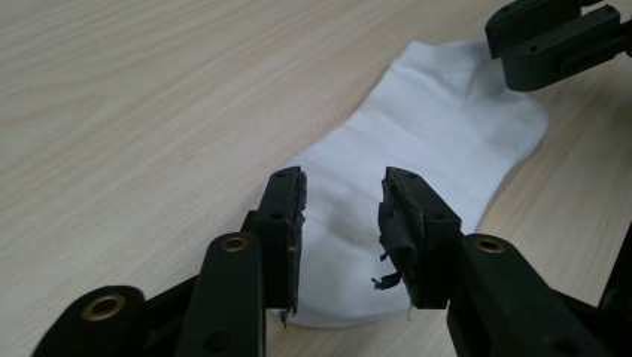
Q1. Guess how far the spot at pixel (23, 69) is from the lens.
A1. around 16.8 cm

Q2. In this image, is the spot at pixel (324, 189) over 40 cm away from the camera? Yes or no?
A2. no

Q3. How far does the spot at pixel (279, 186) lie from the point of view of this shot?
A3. around 9.2 cm

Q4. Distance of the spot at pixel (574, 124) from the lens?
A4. around 20.4 cm

